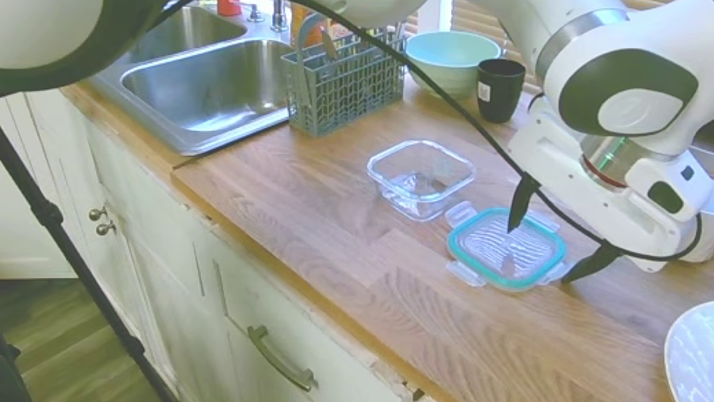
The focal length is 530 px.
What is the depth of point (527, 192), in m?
0.614
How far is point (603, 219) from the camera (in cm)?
54.4
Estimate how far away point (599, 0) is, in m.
0.424
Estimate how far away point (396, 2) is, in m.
0.306
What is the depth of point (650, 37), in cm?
39.1
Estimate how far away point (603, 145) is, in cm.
49.3
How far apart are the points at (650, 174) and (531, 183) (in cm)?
14.9
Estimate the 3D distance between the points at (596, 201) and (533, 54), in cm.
19.0
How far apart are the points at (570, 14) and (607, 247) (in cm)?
26.6
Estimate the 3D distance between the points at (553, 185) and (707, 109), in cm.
17.8
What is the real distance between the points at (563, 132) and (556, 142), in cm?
1.6
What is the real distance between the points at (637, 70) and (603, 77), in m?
0.024
